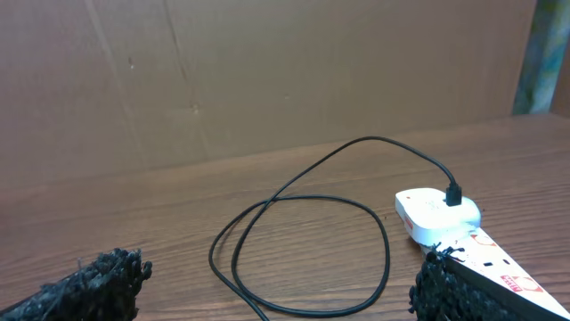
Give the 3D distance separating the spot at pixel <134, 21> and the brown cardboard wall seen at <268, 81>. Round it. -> About 0.27 m.
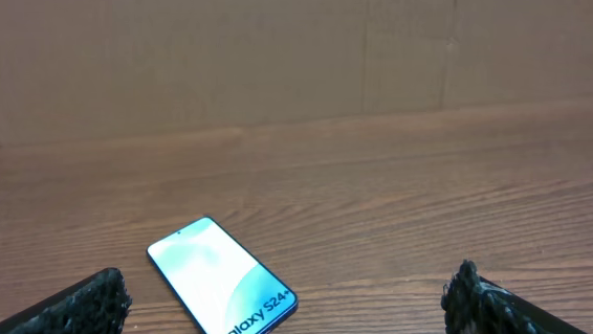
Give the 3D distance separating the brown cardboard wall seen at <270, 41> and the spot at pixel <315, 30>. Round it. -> About 0.07 m.
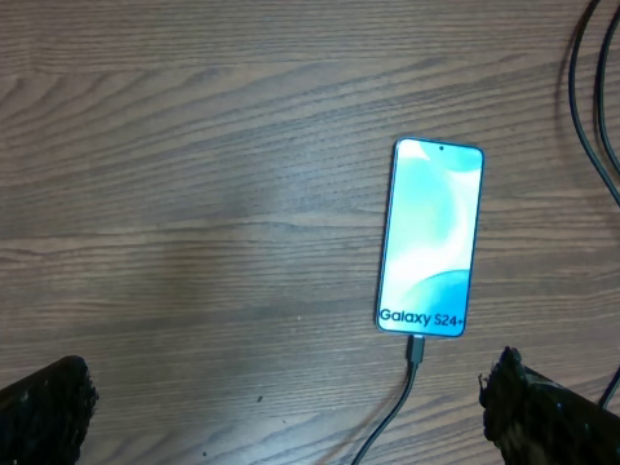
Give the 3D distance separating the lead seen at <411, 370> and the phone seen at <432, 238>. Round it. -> About 0.11 m.
